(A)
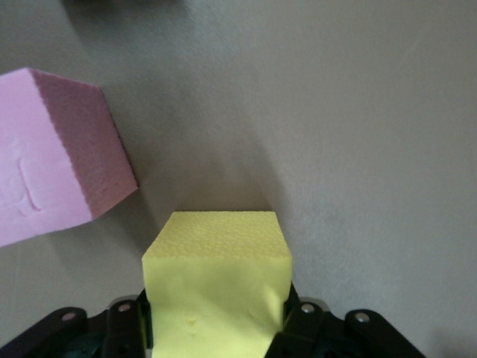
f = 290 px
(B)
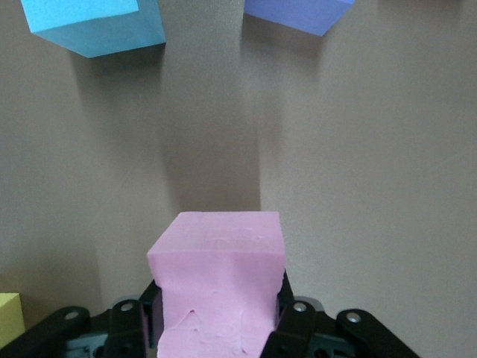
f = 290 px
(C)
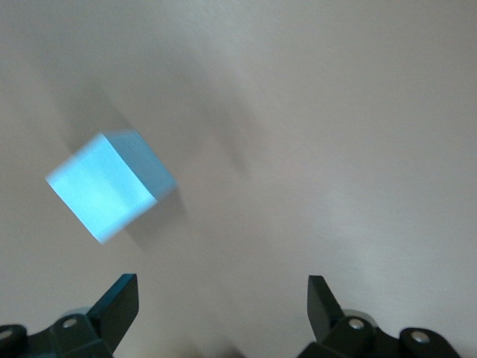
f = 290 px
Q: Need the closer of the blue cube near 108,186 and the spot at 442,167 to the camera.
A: blue cube near 108,186
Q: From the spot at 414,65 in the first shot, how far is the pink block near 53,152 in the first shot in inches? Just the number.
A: 7.2
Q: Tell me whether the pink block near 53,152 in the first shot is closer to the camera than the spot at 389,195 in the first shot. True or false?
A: true
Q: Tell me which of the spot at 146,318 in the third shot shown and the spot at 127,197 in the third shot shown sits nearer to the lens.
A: spot at 127,197 in the third shot shown
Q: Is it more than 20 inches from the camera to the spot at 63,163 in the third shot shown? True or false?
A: false
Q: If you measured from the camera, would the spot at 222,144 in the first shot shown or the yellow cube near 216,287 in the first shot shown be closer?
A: yellow cube near 216,287 in the first shot shown
